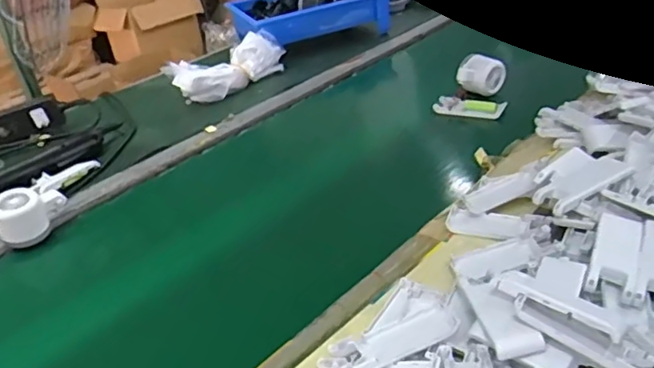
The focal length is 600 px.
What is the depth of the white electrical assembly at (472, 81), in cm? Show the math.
Endpoints: (432, 104), (507, 104)
Actual span ≈ 11.6 cm
Span in the image = 507 − 432 = 75 px
Distance = focal length × actual span / span in the image = 600 × 11.6 / 75 = 92.8 cm
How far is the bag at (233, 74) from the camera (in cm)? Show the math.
Endpoints: (177, 87), (282, 47)
Actual span ≈ 20.6 cm
Span in the image = √((282 − 177)² + (87 − 47)²) = 112 px
Distance = focal length × actual span / span in the image = 600 × 20.6 / 112 = 110.4 cm
